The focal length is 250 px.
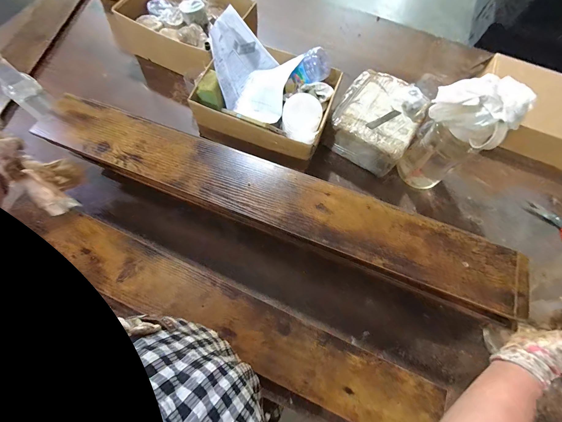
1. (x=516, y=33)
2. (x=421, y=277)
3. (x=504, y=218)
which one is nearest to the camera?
(x=421, y=277)

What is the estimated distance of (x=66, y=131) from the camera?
52.4cm

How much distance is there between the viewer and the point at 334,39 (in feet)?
2.67

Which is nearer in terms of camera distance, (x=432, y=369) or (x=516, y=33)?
(x=432, y=369)

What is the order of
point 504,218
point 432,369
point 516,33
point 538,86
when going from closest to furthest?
point 432,369, point 504,218, point 538,86, point 516,33

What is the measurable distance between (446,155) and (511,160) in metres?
0.34

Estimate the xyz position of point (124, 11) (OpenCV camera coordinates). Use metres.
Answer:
(-0.459, -0.584, 0.717)

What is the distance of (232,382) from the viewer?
28.7 cm

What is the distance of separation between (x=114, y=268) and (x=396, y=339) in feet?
1.99

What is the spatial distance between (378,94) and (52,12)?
1.11 metres

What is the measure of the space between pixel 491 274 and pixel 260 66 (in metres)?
0.69

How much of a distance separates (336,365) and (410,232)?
11.51 inches

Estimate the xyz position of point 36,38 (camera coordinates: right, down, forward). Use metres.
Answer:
(-0.745, -0.526, 0.748)

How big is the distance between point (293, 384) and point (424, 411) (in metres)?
0.24

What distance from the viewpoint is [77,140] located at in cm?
51.4

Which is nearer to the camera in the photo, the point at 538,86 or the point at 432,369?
the point at 432,369

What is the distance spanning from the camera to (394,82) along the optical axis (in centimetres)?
63.6

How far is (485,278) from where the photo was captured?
41.9 cm

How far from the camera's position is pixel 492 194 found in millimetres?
657

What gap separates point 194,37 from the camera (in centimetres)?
65.7

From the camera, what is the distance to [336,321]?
0.53 meters

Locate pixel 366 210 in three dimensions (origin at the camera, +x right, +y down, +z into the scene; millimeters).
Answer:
(160, -1, 462)

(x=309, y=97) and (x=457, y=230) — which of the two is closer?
(x=457, y=230)
